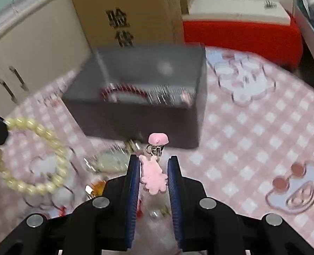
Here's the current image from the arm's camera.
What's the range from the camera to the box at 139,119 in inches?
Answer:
8.0
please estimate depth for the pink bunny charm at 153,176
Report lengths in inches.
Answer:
5.3
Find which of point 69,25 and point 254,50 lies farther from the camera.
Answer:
point 254,50
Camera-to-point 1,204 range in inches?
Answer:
8.4
